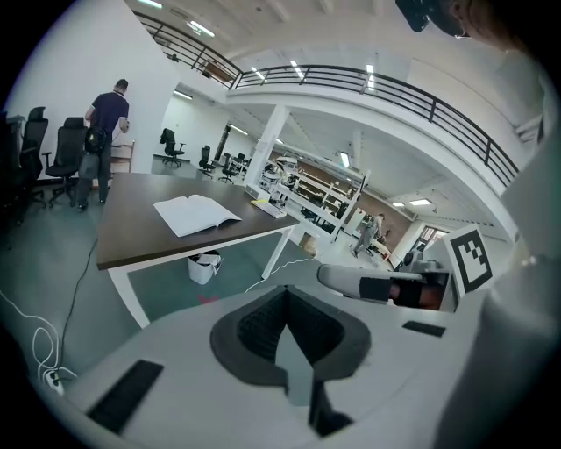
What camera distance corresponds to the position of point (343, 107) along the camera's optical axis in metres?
1.793

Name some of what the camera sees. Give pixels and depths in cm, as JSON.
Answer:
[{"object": "waste bin", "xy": [203, 266], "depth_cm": 94.0}, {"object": "open book", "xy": [195, 214], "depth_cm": 55.6}]

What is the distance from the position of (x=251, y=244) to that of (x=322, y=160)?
1.891 meters

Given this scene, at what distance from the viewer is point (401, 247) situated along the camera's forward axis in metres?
4.654

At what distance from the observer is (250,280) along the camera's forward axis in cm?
135.5

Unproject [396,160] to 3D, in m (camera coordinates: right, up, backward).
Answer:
(2.913, 1.587, -2.574)

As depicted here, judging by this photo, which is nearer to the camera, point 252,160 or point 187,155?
point 252,160

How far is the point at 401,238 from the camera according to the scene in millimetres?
4697

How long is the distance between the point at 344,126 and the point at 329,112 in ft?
3.102

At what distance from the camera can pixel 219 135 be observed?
185.58 inches

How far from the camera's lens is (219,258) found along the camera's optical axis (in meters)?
1.063

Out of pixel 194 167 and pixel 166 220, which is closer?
pixel 166 220

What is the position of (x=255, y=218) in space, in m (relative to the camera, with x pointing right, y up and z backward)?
(-0.174, 0.022, -0.846)

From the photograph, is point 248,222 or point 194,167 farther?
point 194,167

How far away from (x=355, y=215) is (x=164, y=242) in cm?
574.5

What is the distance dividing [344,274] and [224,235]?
0.526 meters

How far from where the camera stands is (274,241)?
90.28 inches

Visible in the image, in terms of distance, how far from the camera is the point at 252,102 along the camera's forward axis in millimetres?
2683
